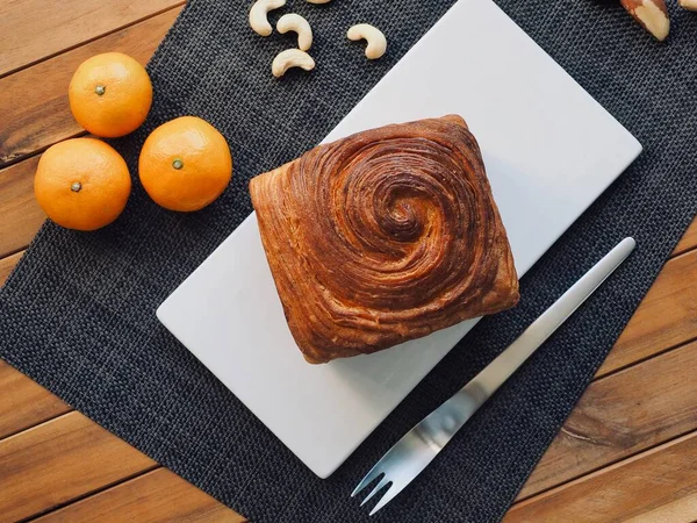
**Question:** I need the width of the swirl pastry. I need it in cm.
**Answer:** 11.0

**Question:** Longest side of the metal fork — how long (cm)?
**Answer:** 20.1

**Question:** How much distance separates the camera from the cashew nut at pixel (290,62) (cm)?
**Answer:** 61.8

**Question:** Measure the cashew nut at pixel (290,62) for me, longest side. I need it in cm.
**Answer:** 2.2

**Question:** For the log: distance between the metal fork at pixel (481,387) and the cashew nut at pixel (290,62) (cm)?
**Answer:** 20.3

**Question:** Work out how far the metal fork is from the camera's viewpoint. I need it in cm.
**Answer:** 61.2

